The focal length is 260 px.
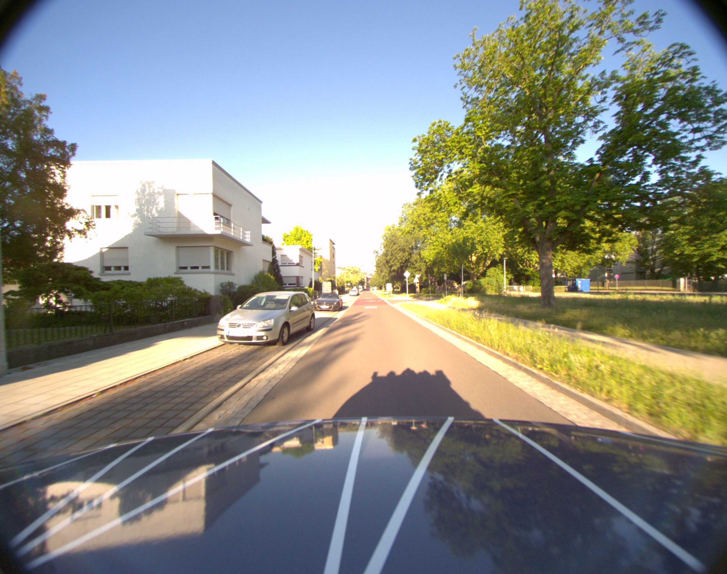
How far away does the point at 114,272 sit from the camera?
1622 cm

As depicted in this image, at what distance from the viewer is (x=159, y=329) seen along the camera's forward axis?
26.6 ft

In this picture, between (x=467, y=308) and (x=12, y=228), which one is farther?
(x=467, y=308)

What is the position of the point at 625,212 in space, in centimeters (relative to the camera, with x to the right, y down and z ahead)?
(1101, -326, 1077)

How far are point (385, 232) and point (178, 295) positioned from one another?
133 feet

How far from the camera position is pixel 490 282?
39024 millimetres

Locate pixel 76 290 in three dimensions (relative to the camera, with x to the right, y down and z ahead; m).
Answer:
(-9.88, 0.03, 8.75)

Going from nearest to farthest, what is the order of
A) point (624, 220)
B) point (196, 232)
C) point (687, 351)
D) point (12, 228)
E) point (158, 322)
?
point (687, 351), point (158, 322), point (12, 228), point (624, 220), point (196, 232)

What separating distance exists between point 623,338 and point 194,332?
1342cm

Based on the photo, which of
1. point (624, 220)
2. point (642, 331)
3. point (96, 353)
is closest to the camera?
point (96, 353)

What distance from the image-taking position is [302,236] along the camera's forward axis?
53571 mm

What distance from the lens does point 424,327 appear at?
11388mm

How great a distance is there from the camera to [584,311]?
39.8 ft

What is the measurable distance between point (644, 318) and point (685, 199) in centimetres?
582

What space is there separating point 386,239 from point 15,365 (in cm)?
3623

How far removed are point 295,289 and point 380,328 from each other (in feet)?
69.5

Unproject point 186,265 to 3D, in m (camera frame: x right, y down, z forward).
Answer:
(-11.19, -1.53, 16.04)

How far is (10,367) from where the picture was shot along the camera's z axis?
4.70 m

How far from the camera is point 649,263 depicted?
4960 centimetres

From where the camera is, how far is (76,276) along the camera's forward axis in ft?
29.3

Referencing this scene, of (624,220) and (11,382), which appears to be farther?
(624,220)

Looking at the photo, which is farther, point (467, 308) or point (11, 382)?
point (467, 308)

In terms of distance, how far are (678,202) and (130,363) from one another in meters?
19.4
